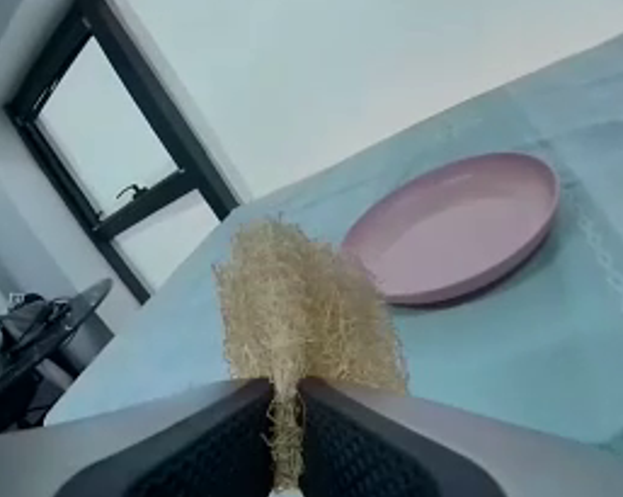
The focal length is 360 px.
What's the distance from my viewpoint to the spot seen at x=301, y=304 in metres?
About 0.118 m from the camera.

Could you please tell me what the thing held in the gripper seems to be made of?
It seems to be made of coarse, tangled plant-like fibres.

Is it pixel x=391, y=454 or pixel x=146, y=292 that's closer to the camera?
It looks like pixel x=391, y=454 is nearer.

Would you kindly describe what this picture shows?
A gripper holds a tan, fibrous object over a table with a light blue covering, where a pink plate sits, with a dark-framed window and some dark items in the background.

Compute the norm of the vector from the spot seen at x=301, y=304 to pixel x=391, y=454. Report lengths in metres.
Roughly 0.056 m.

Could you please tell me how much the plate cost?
Sorry, I can't tell from a photo.

